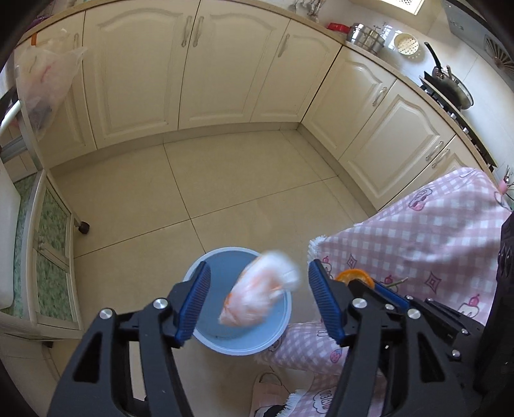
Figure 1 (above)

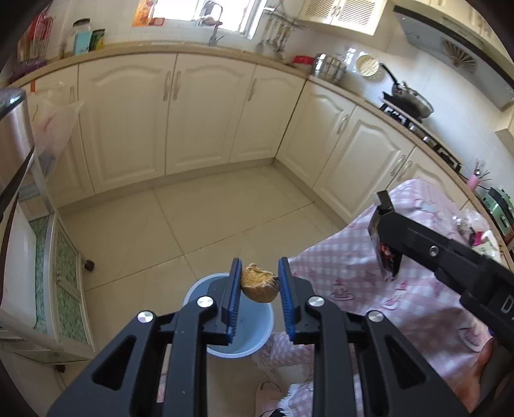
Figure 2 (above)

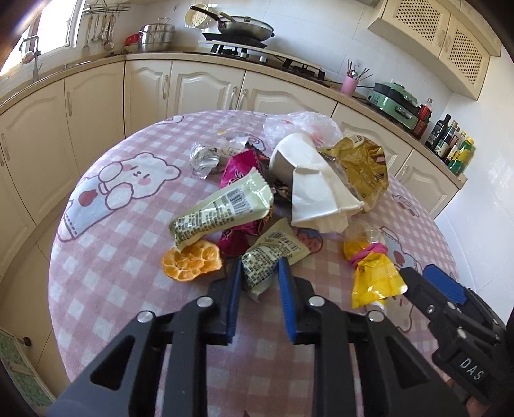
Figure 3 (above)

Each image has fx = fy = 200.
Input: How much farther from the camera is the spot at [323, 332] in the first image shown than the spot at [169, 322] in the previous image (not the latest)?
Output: 24.5 cm
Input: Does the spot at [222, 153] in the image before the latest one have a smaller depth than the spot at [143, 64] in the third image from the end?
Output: no
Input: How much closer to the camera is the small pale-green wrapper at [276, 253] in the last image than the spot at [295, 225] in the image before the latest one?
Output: 105.6 cm
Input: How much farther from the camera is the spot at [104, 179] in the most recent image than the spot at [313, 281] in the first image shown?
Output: 4.2 cm
